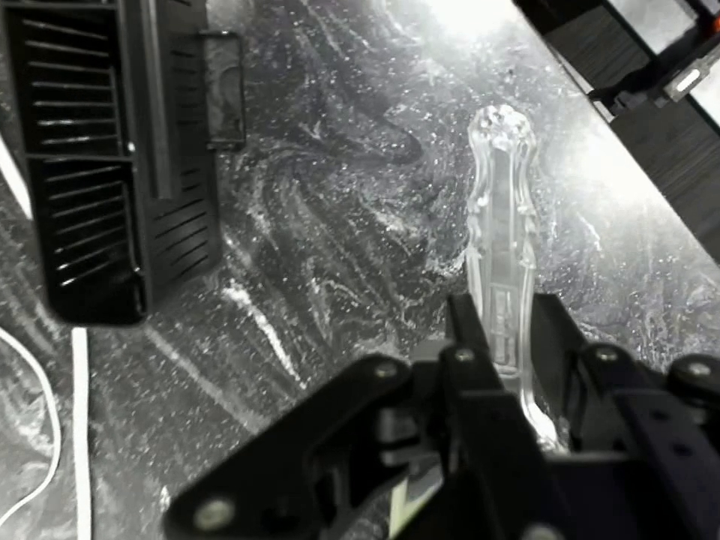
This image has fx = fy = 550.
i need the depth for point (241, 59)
386 mm
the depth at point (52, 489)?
506 mm
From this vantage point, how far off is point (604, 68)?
1172 mm
